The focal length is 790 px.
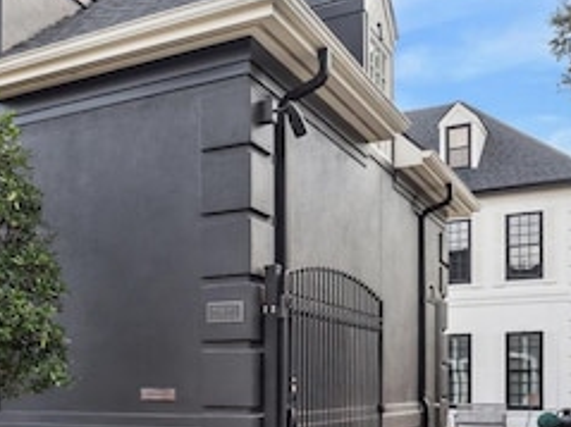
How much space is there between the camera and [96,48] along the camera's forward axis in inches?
256

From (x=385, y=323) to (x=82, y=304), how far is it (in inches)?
160

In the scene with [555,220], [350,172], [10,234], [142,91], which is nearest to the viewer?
[10,234]

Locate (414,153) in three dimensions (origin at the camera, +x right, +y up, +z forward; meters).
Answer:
(1.50, 0.69, 10.31)

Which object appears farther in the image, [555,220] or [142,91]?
[555,220]

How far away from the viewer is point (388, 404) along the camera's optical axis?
9.08m

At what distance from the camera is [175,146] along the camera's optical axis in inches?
253

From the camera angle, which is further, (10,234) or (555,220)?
(555,220)

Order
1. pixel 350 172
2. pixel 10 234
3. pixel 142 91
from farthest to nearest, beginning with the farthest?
pixel 350 172 → pixel 142 91 → pixel 10 234

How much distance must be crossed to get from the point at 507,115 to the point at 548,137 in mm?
1214

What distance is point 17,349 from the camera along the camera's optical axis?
5.18 metres

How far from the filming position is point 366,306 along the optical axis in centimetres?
831

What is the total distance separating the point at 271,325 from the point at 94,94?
8.52ft

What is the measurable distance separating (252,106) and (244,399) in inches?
86.9

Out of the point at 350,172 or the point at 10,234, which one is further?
the point at 350,172

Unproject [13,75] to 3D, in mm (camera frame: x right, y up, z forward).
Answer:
(-2423, 1239, 6925)

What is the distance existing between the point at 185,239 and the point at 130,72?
1525mm

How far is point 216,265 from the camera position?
238 inches

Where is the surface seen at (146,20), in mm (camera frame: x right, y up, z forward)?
(-1088, 1473, 6224)

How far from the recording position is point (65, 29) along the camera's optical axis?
7940 millimetres

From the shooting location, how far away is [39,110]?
7.14 metres

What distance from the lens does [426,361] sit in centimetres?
1103

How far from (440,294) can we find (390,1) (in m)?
4.51
